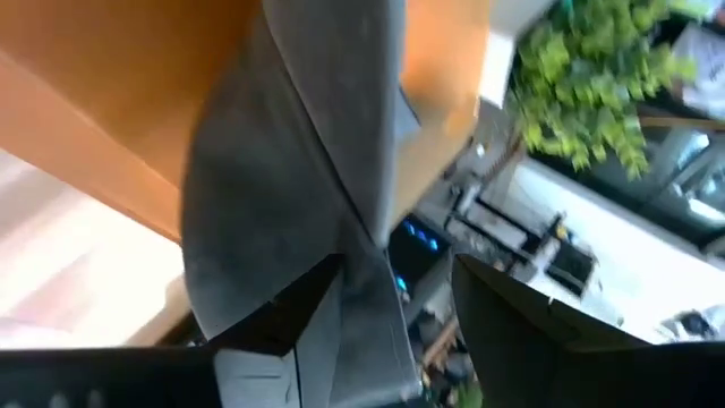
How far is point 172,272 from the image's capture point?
8.69 inches

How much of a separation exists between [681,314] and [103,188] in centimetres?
599.6

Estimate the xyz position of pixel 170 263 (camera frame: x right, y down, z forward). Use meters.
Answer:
(-0.118, 0.035, 0.217)

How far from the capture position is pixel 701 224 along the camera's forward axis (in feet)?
14.158

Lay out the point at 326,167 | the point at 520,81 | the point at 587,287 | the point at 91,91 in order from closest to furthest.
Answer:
the point at 326,167 → the point at 91,91 → the point at 520,81 → the point at 587,287

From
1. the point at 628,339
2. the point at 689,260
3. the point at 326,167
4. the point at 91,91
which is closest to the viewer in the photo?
the point at 628,339

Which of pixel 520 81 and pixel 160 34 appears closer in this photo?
pixel 160 34

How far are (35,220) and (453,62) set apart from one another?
0.785 feet

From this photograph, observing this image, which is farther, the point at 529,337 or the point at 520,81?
the point at 520,81

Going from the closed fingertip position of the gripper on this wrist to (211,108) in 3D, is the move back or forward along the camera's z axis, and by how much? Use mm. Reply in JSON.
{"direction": "forward", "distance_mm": 25}

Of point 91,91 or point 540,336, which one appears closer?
point 540,336

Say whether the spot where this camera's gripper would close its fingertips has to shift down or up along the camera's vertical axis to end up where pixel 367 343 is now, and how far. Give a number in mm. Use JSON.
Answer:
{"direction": "down", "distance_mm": 25}

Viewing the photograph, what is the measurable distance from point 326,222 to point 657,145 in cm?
556.9

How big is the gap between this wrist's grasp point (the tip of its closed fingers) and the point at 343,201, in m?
0.028

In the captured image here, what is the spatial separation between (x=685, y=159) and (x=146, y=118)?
18.443 ft

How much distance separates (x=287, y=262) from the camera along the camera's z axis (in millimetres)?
128

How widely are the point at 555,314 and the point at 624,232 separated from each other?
5.713 metres

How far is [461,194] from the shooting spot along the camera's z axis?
4067mm

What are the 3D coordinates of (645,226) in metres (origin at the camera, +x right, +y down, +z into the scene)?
(3.466, 0.268, 4.600)

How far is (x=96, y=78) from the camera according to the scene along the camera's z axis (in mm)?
136

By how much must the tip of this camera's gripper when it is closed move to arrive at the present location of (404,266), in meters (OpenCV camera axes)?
(0.269, 0.474, 2.821)

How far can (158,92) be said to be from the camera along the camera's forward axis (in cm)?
15.6

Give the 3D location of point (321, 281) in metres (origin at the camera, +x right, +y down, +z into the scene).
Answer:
(-0.011, 0.018, 0.085)

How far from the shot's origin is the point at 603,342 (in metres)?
0.057

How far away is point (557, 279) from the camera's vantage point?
11.255 ft

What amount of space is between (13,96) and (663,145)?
5.629 meters

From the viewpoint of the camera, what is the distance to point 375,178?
0.110 m
